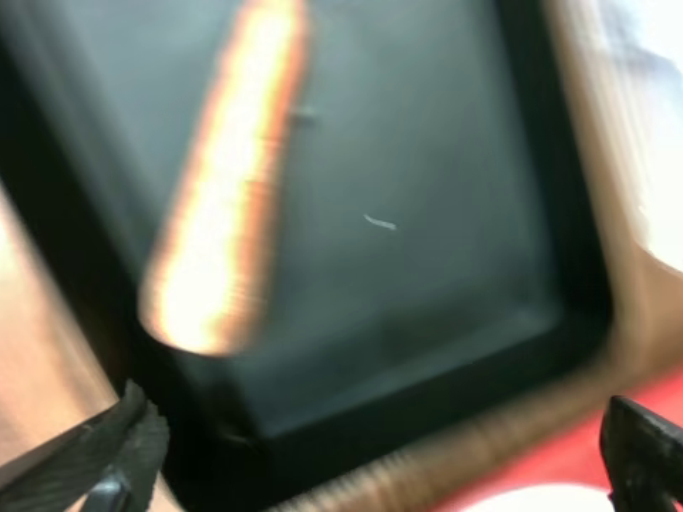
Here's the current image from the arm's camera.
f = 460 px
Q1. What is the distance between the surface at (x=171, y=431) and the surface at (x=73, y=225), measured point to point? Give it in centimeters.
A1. about 9.2 cm

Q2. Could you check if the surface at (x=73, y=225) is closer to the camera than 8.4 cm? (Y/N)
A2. N

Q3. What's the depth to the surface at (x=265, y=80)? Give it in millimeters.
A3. about 186 mm

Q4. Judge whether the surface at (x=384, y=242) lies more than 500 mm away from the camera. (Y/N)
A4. N

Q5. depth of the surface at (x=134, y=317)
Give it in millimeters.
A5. about 196 mm

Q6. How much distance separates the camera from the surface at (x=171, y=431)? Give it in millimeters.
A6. about 199 mm

